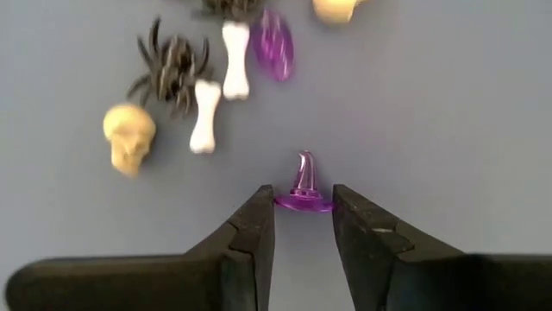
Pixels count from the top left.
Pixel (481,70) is 0.0 centimeters above the table.
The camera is 10.6 centimeters above the table.
